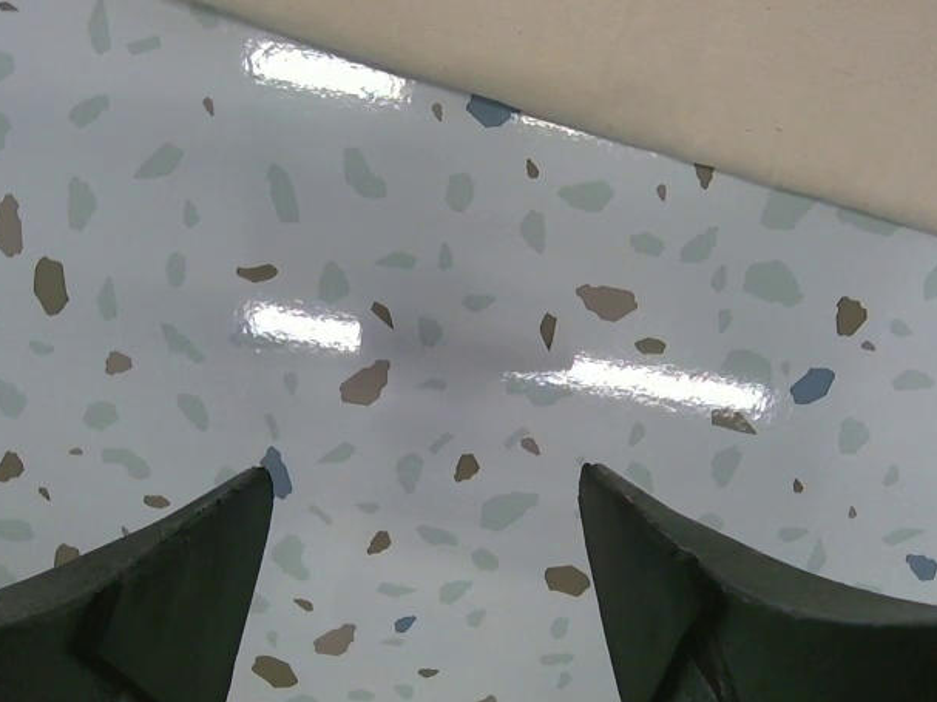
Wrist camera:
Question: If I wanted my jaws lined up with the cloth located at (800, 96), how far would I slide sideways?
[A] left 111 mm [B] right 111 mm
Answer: B

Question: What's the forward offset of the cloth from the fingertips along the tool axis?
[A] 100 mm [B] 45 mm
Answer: A

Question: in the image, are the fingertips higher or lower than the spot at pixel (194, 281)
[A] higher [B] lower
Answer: B

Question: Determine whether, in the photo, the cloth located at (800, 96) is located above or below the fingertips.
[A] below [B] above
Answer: B

